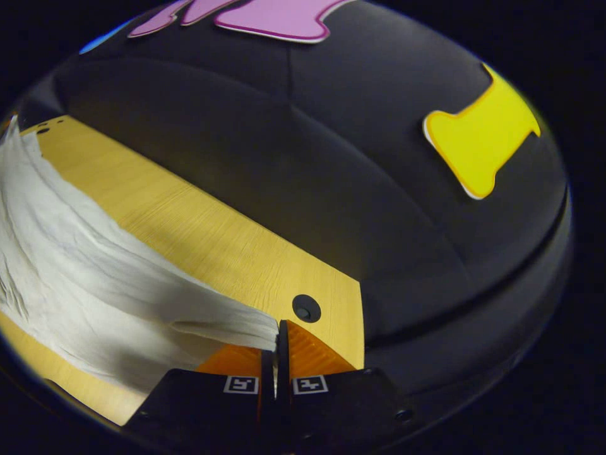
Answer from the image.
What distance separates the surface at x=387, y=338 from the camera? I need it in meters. The depth is 0.452 meters.
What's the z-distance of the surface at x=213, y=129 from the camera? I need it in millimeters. Looks like 283 millimeters.
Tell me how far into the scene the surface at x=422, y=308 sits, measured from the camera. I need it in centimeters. Estimated at 43.0 centimeters.
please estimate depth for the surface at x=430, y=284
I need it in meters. About 0.426 meters from the camera.
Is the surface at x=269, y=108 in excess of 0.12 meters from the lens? yes
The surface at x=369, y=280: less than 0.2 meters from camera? no
